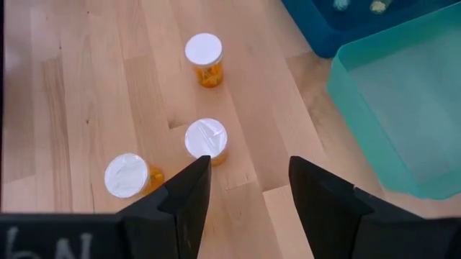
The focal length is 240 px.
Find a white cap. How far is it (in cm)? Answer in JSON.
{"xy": [127, 170], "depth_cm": 23.9}
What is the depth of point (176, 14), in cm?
38.3
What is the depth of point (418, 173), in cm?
28.9
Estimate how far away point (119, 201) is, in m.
0.29
